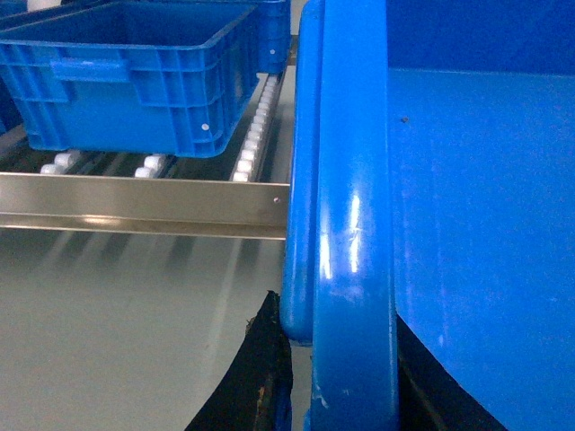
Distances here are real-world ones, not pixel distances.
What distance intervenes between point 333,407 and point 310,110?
62 mm

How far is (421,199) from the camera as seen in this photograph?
242 millimetres

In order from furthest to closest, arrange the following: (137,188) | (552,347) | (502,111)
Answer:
(137,188) → (502,111) → (552,347)

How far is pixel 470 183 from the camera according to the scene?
0.25 meters

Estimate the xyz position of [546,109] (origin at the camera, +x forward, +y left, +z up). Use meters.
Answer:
(0.266, -0.185, 0.084)

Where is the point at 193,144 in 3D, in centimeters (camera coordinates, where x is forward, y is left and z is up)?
(56.0, 15.8, 12.3)

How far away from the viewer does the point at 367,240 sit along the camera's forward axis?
71mm

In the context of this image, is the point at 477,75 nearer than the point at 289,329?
No

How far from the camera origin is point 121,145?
0.57 m

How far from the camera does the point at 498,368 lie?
20.7 centimetres

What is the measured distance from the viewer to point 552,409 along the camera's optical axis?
20.1cm

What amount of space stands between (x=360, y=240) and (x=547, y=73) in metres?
0.30

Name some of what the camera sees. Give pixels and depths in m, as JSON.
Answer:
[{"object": "blue crate", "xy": [136, 75], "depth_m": 0.497}]

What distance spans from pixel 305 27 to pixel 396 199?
163 millimetres

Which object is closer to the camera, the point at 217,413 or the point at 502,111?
the point at 217,413

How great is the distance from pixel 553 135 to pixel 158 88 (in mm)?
470

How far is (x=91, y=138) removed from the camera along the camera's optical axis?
1.853 feet

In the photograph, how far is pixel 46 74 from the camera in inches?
19.67
